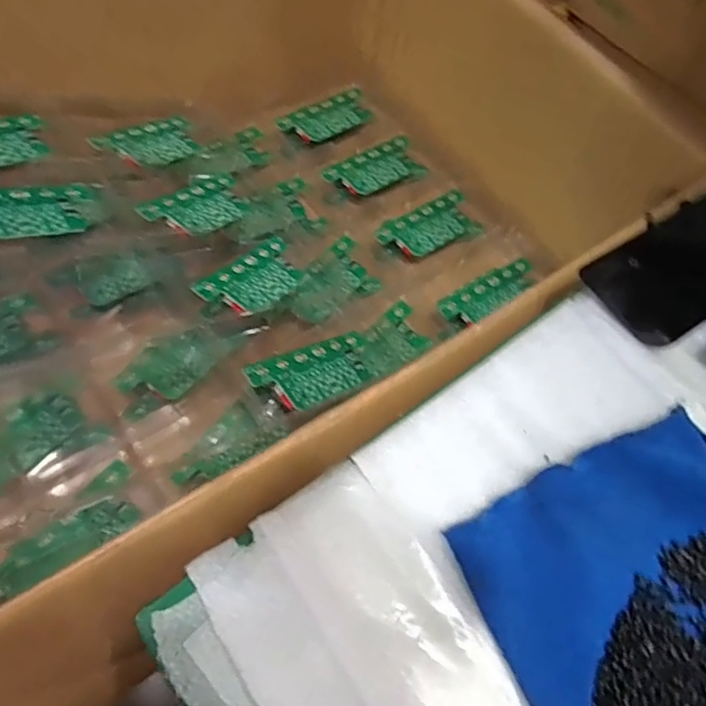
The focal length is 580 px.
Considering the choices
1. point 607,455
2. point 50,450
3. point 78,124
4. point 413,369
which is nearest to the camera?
point 607,455

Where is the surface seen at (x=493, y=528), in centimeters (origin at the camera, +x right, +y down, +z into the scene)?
(6.4, 8.0, 26.7)

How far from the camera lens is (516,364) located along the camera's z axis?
311 millimetres

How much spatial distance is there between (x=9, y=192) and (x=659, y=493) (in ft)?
1.669

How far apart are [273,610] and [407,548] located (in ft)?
0.207

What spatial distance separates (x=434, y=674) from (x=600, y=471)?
0.119 m

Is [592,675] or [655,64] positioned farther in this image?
[655,64]

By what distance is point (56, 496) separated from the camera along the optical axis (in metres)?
0.477

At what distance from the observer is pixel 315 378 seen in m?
0.483

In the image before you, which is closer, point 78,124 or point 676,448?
point 676,448

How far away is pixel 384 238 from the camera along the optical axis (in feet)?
2.118

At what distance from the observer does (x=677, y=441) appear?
282 mm

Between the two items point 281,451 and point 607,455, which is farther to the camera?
point 281,451

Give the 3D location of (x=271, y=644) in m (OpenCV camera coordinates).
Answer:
(-0.033, 0.117, 0.235)

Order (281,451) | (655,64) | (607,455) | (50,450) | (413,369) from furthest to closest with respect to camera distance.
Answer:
1. (655,64)
2. (50,450)
3. (413,369)
4. (281,451)
5. (607,455)

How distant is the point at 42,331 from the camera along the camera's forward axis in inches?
22.54

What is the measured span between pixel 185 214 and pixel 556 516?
0.426 m

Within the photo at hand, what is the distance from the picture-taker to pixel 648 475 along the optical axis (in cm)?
27.4

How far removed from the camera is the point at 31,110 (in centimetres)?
55.5

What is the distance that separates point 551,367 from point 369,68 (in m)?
0.590

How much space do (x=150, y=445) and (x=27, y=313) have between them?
183 mm

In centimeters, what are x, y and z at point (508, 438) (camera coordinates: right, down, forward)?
(7.8, 4.3, 29.4)

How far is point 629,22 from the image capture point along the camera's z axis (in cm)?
112.2
